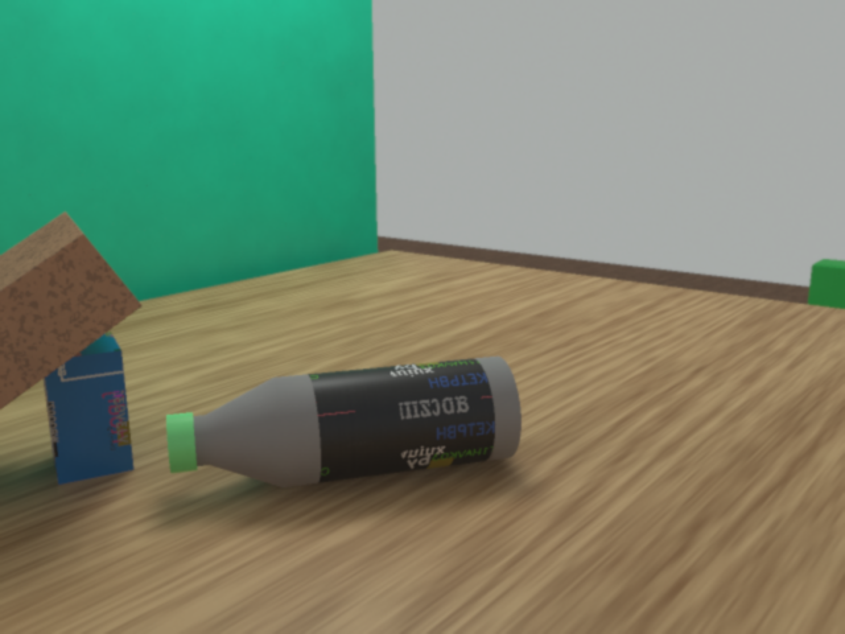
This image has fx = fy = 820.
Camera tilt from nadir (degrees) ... 76
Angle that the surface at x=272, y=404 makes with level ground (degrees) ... 43
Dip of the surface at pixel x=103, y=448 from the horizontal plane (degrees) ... 90
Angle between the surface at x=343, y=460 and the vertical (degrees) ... 17
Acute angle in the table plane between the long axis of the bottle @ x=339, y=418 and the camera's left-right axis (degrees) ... 16
